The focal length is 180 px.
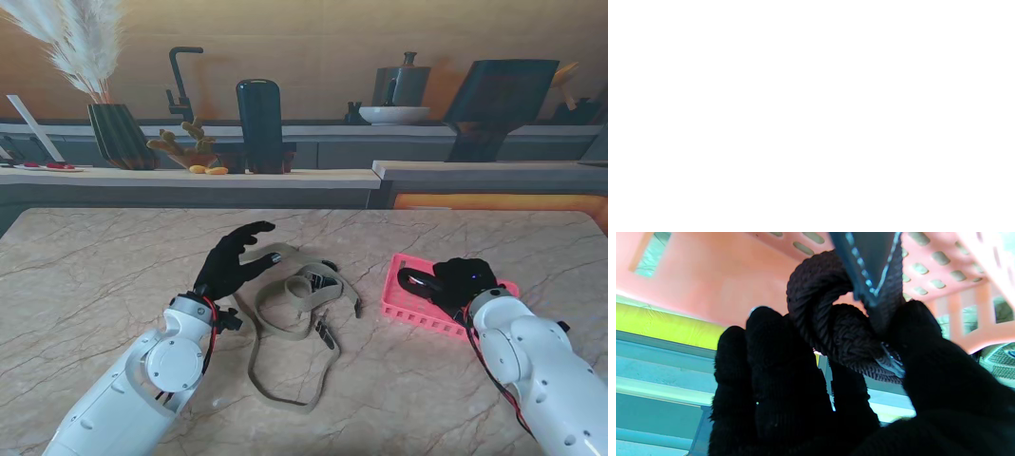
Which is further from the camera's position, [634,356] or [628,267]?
[634,356]

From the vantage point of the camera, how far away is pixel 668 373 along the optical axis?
0.346 meters

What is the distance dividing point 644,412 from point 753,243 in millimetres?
380

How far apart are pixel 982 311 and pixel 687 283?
0.231 meters

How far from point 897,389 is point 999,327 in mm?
340

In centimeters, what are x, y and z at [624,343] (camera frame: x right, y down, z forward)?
(-38.0, -0.1, 34.6)

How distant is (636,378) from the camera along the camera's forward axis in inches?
13.06

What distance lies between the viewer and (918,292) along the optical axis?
180mm

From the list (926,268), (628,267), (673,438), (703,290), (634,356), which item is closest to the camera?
(628,267)

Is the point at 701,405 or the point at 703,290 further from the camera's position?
the point at 701,405

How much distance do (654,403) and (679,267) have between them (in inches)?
13.46

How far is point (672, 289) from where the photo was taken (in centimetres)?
11.2

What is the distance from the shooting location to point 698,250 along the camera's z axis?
119 mm

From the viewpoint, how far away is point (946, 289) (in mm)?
169

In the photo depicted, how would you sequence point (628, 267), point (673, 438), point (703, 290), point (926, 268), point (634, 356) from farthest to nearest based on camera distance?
point (634, 356) > point (673, 438) > point (926, 268) > point (703, 290) > point (628, 267)

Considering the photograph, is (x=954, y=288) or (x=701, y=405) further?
(x=701, y=405)

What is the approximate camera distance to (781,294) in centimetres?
14.4

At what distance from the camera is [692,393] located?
1.130ft

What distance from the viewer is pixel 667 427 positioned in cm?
31.8

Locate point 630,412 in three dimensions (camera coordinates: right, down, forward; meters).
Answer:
(-0.336, 0.124, 0.314)

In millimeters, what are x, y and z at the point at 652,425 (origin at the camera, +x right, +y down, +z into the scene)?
(-295, 149, 315)

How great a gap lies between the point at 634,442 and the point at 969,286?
1.738 feet

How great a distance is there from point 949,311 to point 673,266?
230 mm
